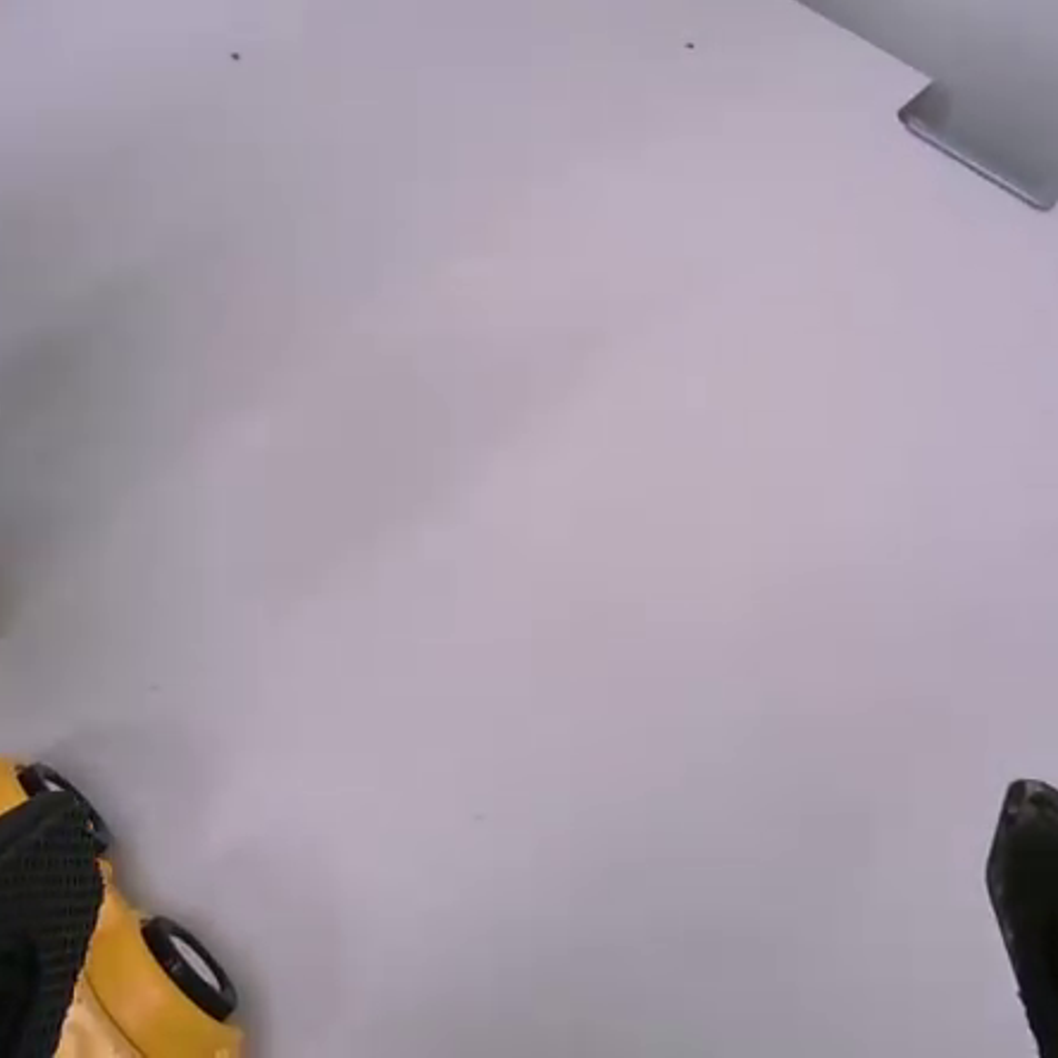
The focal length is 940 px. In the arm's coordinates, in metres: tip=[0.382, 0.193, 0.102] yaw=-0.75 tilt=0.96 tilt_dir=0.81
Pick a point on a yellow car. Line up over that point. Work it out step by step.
Yellow car: at (158, 997)
Where the gripper would land: (537, 937)
Offset right in the picture: about -0.075 m
Offset up in the picture: about -0.013 m
Picture right, in the arm's axes = (cos(yaw), sin(yaw)) = (cos(-0.75), sin(-0.75)) = (0.732, -0.682)
Picture up, in the arm's axes = (-sin(yaw), cos(yaw)) = (0.682, 0.732)
Move = offset right * picture right + offset up * picture up = -0.075 * (0.732, -0.682) + (-0.013) * (0.682, 0.732) = (-0.064, 0.042) m
Goal = tip + move = (0.382, 0.193) + (-0.064, 0.042) = (0.318, 0.235) m
Length of the move = sqrt((-0.064)^2 + 0.042^2) = 0.077 m
Lined up before the move (within 0.02 m)? 0.077 >= 0.02, so no
